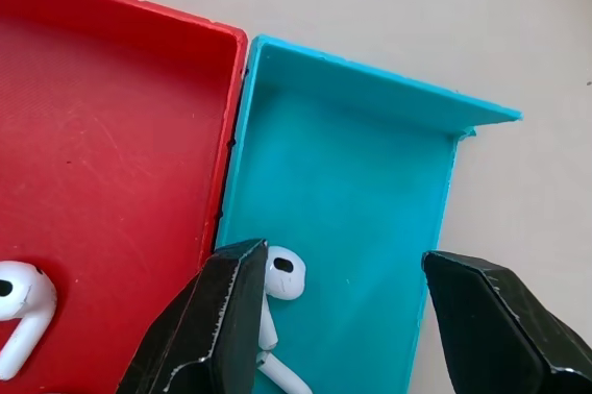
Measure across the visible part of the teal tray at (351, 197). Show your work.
Actual size ≈ 8.8 cm
Opposite edges: (298, 375), (389, 73)
Size in the image = √((389 − 298)² + (375 − 73)²) = 315 px
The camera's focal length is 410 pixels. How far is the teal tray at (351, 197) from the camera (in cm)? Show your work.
Distance from the camera = focal length × actual size / size in the image = 410 × 8.8 / 315 = 11.5 cm
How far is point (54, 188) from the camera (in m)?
0.11
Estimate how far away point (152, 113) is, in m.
0.11
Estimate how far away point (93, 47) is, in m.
0.11
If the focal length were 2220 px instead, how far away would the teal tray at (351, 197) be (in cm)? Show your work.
Distance from the camera = focal length × actual size / size in the image = 2220 × 8.8 / 315 = 62.0 cm
